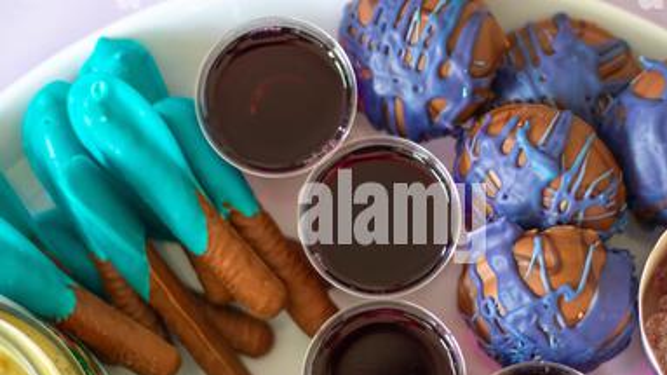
**Question:** What's the actual width across the blue glazed cookie at (549, 295)? (Unit: inches)
**Answer:** 1.8 inches

**Question:** Let's figure out how wide the chocolate dipping cup at (403, 152) is. (Unit: inches)
**Answer:** 1.8 inches

**Question:** From where this photo was taken, how far away is the small plastic cup at (265, 84)? (Unit: inches)
**Answer:** 16.6 inches

**Question:** What's the z-distance of the blue glazed cookie at (549, 295) from the camera? (Unit: inches)
**Answer:** 15.4 inches

**Question:** How much is the distance from the blue glazed cookie at (549, 295) to the small plastic cup at (265, 84)? (Unit: inches)
**Answer:** 3.9 inches

